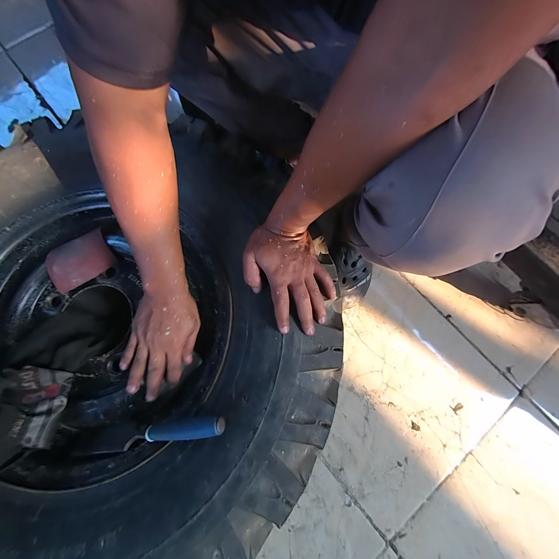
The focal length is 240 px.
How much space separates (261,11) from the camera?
0.287 metres

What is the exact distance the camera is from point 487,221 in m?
0.153

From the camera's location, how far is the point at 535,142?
0.485 feet

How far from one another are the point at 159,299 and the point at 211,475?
23.0 centimetres

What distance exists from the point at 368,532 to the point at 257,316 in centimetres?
48.2

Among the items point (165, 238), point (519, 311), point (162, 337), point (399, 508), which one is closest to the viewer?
point (165, 238)

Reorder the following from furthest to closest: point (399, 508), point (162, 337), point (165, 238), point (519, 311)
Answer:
point (519, 311) → point (399, 508) → point (162, 337) → point (165, 238)

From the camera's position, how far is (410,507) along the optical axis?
0.470 meters

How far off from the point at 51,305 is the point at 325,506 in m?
0.618

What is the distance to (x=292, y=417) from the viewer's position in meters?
0.322

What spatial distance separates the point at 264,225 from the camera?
1.120ft

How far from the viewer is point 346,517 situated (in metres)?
0.464

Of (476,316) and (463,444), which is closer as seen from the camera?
(463,444)

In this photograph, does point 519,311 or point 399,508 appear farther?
point 519,311

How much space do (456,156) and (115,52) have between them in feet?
0.875

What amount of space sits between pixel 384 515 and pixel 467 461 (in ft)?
0.640

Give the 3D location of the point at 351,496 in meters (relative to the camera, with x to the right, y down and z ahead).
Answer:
(0.139, 0.420, 0.472)

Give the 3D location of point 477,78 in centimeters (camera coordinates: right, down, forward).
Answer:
(10.8, -11.0, 13.3)

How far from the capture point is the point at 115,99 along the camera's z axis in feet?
0.712

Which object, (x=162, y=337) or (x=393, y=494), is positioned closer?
(x=162, y=337)

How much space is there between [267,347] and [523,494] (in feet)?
1.985

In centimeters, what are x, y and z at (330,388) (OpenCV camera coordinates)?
(7.5, 16.0, 35.9)

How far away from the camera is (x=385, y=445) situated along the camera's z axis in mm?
492
